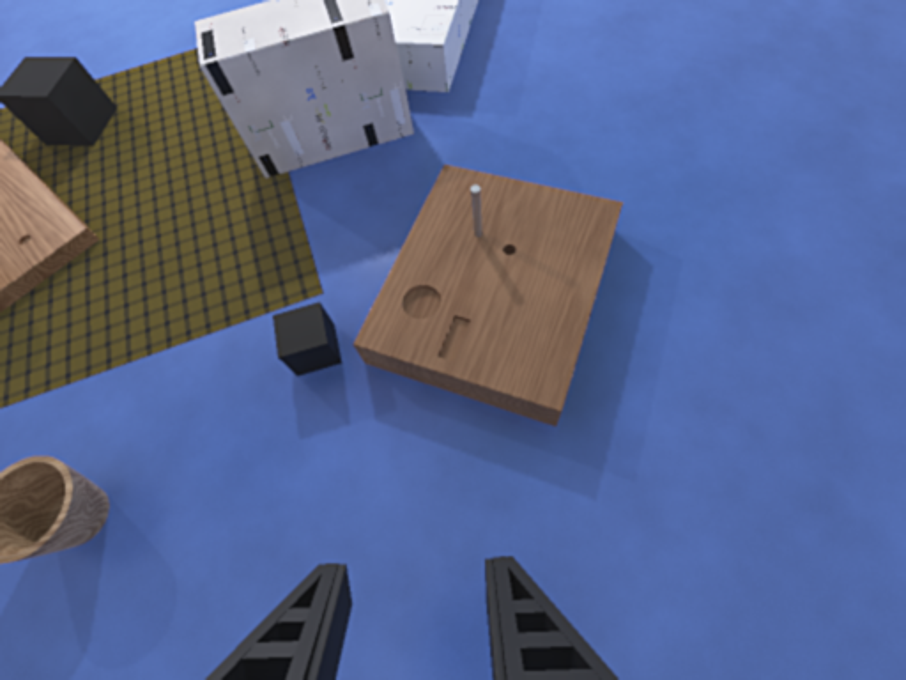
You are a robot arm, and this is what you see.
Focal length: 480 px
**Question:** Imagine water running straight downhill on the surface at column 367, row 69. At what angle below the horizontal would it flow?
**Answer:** Approx. 90 deg

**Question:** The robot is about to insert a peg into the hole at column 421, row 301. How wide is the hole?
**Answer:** Approx. 2 centimeters

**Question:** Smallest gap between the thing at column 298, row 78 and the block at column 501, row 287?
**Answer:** Approx. 7 centimeters

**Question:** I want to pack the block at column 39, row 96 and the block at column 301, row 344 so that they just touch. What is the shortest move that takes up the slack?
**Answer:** Approx. 28 centimeters

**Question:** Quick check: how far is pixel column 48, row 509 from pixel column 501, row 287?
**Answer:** Approx. 28 centimeters

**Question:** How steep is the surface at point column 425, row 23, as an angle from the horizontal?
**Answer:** Approx. 0 deg

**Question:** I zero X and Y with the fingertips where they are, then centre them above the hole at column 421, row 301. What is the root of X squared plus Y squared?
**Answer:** Approx. 15 centimeters

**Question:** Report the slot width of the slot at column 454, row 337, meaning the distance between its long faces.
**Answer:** Approx. 1 centimeter

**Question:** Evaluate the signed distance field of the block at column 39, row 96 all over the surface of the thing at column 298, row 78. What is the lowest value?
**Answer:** Approx. 15 centimeters

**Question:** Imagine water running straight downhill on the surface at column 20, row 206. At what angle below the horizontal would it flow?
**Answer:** Approx. 0 deg

